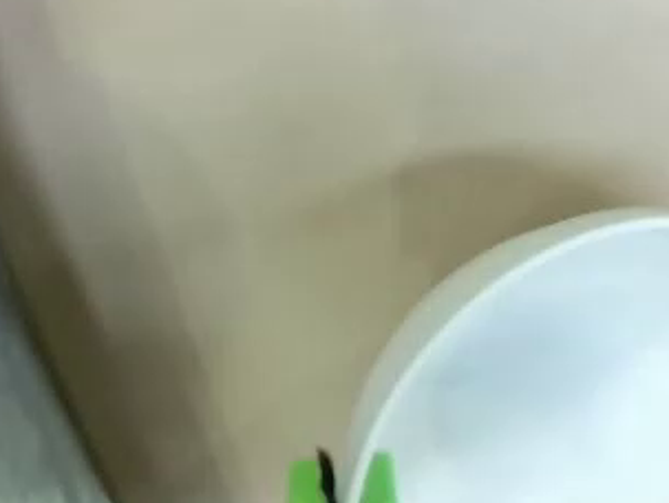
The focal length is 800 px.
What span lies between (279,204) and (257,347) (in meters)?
0.038

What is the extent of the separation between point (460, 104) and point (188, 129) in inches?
2.47

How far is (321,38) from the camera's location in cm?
17.2

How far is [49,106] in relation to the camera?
0.168 meters

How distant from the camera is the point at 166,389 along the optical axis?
0.652ft

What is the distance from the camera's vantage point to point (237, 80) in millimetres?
172

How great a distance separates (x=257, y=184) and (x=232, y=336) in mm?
40

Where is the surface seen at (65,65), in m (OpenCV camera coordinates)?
(-0.059, -0.040, 0.165)

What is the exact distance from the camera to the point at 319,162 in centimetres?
18.3

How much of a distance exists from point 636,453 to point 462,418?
0.044 meters

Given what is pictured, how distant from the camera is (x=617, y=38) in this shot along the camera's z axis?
0.183 metres

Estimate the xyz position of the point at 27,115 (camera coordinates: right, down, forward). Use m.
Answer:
(-0.068, -0.030, 0.168)

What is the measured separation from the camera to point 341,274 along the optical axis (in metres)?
0.194

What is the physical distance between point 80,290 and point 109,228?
0.058 ft

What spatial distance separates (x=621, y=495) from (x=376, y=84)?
110 millimetres

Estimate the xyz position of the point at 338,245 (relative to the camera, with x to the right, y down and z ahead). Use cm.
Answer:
(0.1, -0.1, 19.1)

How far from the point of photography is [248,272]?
0.623ft

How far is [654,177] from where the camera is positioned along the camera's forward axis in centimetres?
19.9
